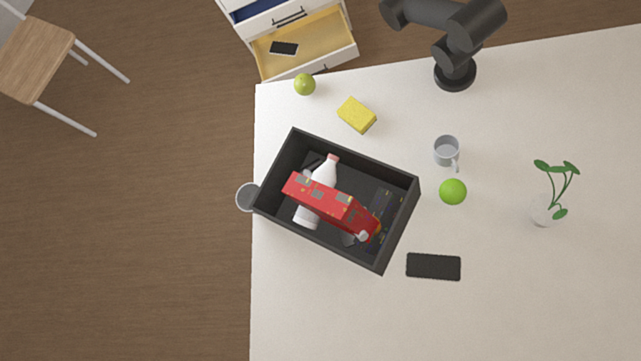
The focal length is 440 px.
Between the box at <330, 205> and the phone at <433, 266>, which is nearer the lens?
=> The box
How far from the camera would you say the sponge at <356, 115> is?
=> 1.35 m
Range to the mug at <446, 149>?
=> 1.28 m
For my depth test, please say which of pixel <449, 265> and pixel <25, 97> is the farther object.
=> Pixel <25, 97>
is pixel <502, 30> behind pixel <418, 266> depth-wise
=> Yep
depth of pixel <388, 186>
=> 1.29 m
